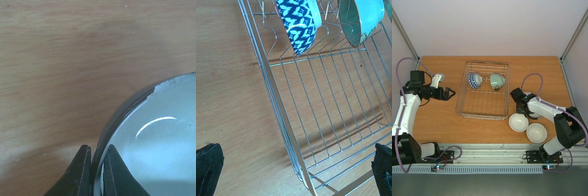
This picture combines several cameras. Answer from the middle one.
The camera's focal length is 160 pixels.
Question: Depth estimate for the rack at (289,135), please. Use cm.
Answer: Roughly 19.3 cm

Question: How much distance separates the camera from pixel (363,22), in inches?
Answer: Roughly 11.0 in

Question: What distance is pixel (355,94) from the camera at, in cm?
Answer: Roughly 38.1 cm

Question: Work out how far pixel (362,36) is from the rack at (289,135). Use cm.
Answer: Roughly 23.5 cm

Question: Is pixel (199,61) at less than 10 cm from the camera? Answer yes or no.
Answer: No

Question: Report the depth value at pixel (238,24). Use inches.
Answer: Roughly 12.3 in

